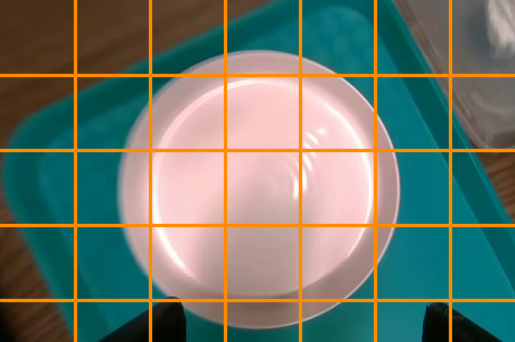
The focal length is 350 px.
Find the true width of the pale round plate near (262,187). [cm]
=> 19.2 cm.
